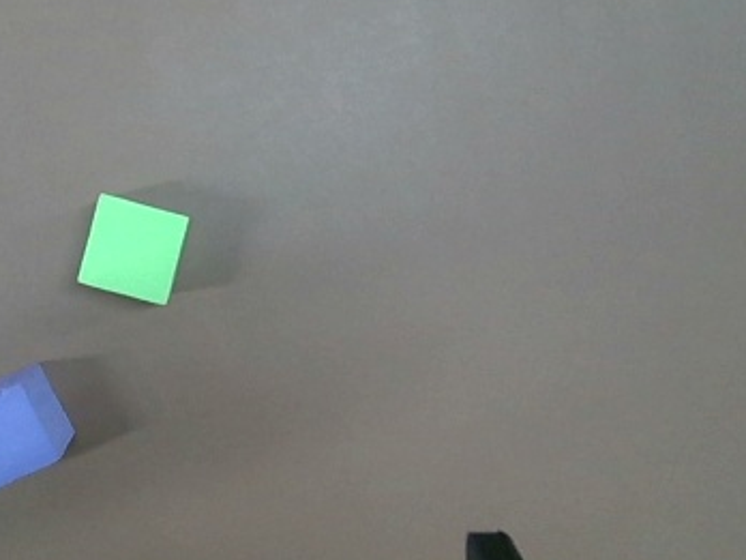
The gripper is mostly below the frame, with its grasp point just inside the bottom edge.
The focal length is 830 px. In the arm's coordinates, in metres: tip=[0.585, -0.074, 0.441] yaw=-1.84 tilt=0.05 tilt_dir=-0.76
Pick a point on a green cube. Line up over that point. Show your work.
Green cube: pixel (133, 245)
Where the gripper would land: (245, 280)
Offset right in the image ~ -0.073 m
Offset up in the image ~ 0.032 m
Image right, in the arm's axes = (cos(yaw), sin(yaw)) = (cos(-1.84), sin(-1.84)) = (-0.266, -0.964)
Image up, in the arm's axes = (-sin(yaw), cos(yaw)) = (0.964, -0.266)
Move = offset right * image right + offset up * image up = -0.073 * (-0.266, -0.964) + 0.032 * (0.964, -0.266) = (0.050, 0.062) m
New position = tip + move = (0.585, -0.074) + (0.050, 0.062) = (0.635, -0.012) m
Length of the move = sqrt(0.050**2 + 0.062**2) = 0.080 m
Lined up before the move (within 0.02 m)? 0.080 >= 0.02, so no
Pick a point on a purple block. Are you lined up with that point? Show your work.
Purple block: pixel (9, 432)
Where the gripper would land: (245, 280)
Offset right in the image ~ -0.157 m
Offset up in the image ~ -0.090 m
Image right, in the arm's axes = (cos(yaw), sin(yaw)) = (cos(-1.84), sin(-1.84)) = (-0.266, -0.964)
Image up, in the arm's axes = (-sin(yaw), cos(yaw)) = (0.964, -0.266)
Move = offset right * image right + offset up * image up = -0.157 * (-0.266, -0.964) + (-0.090) * (0.964, -0.266) = (-0.045, 0.175) m
New position = tip + move = (0.585, -0.074) + (-0.045, 0.175) = (0.540, 0.101) m
Length of the move = sqrt((-0.045)**2 + 0.175**2) = 0.181 m
Lined up (within 0.02 m)? 0.181 >= 0.02, so no
